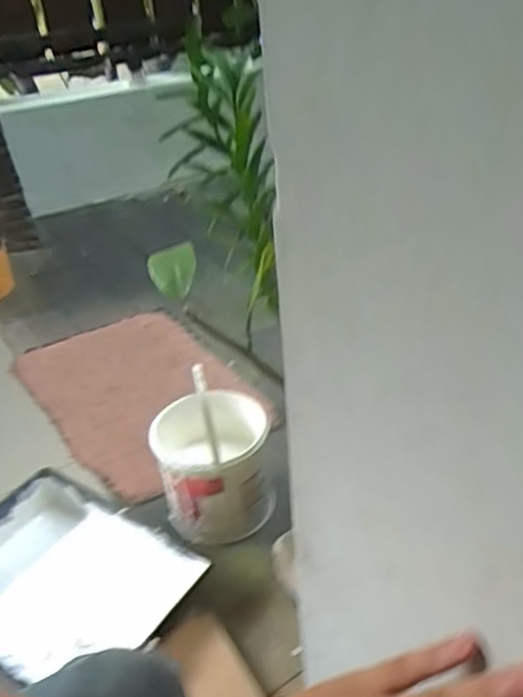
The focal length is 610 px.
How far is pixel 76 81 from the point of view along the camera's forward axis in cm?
252.2

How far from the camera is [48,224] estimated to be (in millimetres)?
2024

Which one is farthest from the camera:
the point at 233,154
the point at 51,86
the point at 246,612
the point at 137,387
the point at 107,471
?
the point at 51,86

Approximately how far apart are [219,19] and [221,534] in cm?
73.7

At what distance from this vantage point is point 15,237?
1978 millimetres

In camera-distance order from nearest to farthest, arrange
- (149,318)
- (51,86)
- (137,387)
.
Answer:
(137,387) → (149,318) → (51,86)

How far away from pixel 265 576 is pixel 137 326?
0.80m

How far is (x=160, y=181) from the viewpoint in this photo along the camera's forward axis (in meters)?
2.20

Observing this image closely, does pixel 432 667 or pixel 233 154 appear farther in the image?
pixel 233 154

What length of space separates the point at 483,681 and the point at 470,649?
18 millimetres

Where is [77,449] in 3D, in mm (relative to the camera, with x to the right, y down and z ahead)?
(-356, 206, 1239)

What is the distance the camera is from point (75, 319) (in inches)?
61.95

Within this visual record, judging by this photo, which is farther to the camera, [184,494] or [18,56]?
[18,56]

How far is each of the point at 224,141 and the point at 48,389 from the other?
0.87 meters

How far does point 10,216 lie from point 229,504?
4.308ft

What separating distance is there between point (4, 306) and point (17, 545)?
2.653 ft

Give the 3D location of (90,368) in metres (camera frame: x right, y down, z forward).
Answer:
(-0.384, 0.056, 1.470)

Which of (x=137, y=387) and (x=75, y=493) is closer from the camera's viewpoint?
(x=75, y=493)

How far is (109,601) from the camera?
0.90 metres

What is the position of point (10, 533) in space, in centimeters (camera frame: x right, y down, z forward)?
(-40.8, 31.0, 103.2)

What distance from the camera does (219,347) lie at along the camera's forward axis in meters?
1.48

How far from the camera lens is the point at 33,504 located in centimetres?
105.7

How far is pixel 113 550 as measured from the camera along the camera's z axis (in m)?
0.96
